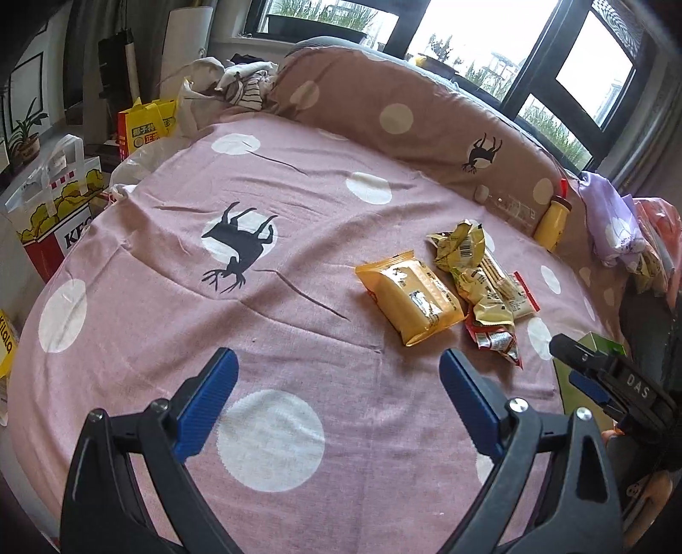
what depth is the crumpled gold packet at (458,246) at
26.3 centimetres
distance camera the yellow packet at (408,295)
21.2 centimetres
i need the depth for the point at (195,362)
14.8 centimetres
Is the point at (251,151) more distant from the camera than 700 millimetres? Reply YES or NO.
NO
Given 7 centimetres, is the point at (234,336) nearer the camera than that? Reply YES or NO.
NO
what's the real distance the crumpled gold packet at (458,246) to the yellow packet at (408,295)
10.0 centimetres
